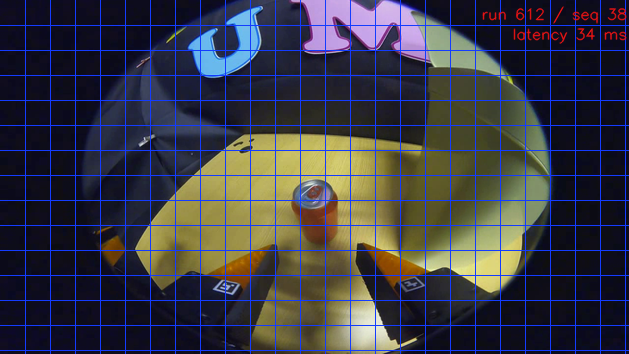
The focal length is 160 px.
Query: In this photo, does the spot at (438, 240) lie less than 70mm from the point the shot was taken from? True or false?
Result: false
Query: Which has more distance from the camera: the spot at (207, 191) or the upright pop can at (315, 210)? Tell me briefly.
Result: The spot at (207, 191) lies farther out.
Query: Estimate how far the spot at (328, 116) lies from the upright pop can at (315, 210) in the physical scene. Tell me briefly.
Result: Roughly 390mm in a straight line.
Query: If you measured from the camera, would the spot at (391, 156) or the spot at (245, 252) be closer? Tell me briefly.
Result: The spot at (245, 252), it seems.
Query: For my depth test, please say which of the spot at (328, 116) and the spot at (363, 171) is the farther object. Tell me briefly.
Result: The spot at (328, 116) lies farther out.
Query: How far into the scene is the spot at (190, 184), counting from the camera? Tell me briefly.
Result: It's roughly 468mm from the lens.
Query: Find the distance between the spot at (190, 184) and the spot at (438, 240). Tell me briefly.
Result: Somewhere around 698mm.
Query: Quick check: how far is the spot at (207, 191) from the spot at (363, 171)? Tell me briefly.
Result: Somewhere around 465mm.
